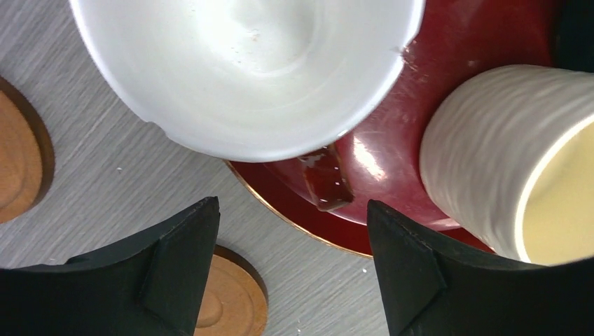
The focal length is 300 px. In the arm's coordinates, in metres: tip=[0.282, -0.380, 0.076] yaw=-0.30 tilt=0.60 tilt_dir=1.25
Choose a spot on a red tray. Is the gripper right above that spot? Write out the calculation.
Red tray: pixel (481, 35)
Going straight down, the gripper lands at: (291, 175)
Gap right in the picture ≈ 0.110 m
Gap up in the picture ≈ 0.086 m
Picture right, in the arm's axes = (cos(yaw), sin(yaw)) = (cos(-0.30), sin(-0.30)) = (0.955, -0.296)
Picture up, in the arm's axes = (-sin(yaw), cos(yaw)) = (0.296, 0.955)
Move = gap right × picture right + gap up × picture up = 0.110 × (0.955, -0.296) + 0.086 × (0.296, 0.955) = (0.131, 0.050) m
Goal = tip + move = (0.282, -0.380) + (0.131, 0.050) = (0.413, -0.330) m
Length of the move = √(0.131² + 0.050²) = 0.140 m
Lined up (within 0.02 m)? 0.140 ≥ 0.02, so no
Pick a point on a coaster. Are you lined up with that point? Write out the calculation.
Coaster: pixel (27, 164)
Going straight down, the gripper lands at: (291, 175)
Gap right in the picture ≈ -0.167 m
Gap up in the picture ≈ 0.010 m
Picture right, in the arm's axes = (cos(yaw), sin(yaw)) = (cos(-0.30), sin(-0.30)) = (0.955, -0.296)
Picture up, in the arm's axes = (-sin(yaw), cos(yaw)) = (0.296, 0.955)
Move = gap right × picture right + gap up × picture up = -0.167 × (0.955, -0.296) + 0.010 × (0.296, 0.955) = (-0.157, 0.059) m
Goal = tip + move = (0.282, -0.380) + (-0.157, 0.059) = (0.125, -0.321) m
Length of the move = √((-0.157)² + 0.059²) = 0.168 m
Lined up (within 0.02 m)? 0.168 ≥ 0.02, so no
